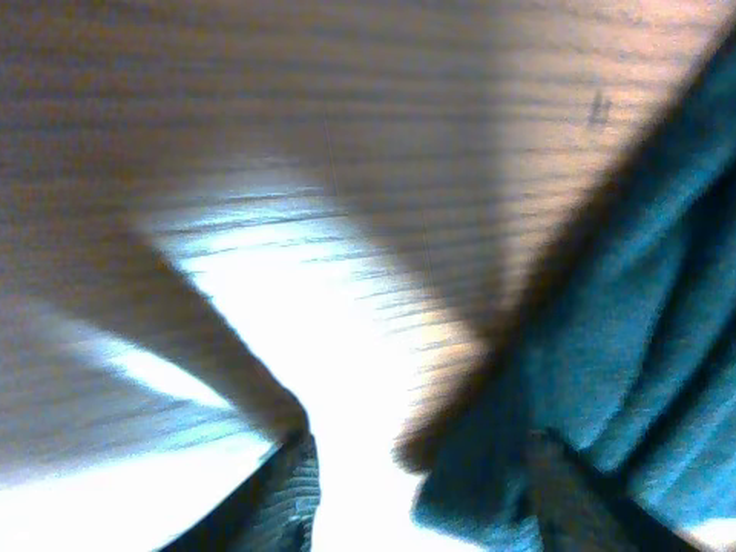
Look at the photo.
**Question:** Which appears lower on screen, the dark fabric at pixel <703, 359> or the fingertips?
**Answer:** the fingertips

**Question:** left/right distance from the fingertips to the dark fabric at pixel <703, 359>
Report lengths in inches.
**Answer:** 2.7 inches to the right

